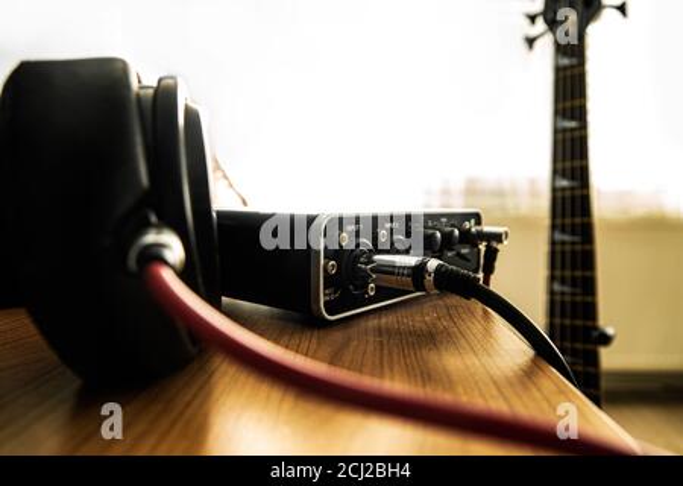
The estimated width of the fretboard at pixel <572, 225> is fifty-two millimetres.
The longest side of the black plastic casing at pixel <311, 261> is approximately one hundred sixty millimetres.
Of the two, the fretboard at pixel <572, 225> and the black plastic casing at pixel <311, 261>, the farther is the fretboard.
